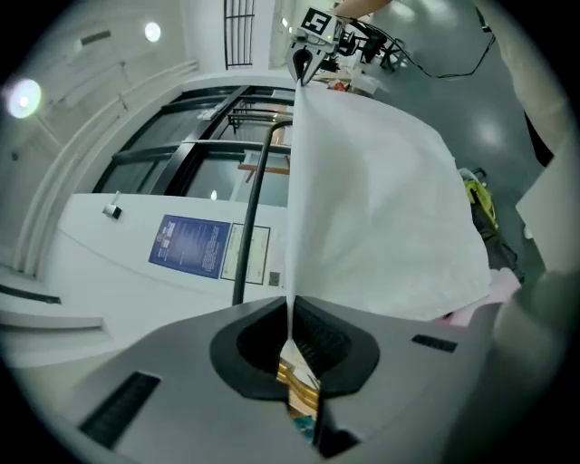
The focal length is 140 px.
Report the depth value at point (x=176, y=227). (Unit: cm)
65.9 cm
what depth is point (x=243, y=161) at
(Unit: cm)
146.6 cm
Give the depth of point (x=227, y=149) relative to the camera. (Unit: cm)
139.5 cm
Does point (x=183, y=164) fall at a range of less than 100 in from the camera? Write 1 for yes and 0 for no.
1
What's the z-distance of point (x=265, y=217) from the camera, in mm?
759 mm
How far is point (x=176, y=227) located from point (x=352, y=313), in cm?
91.0 cm
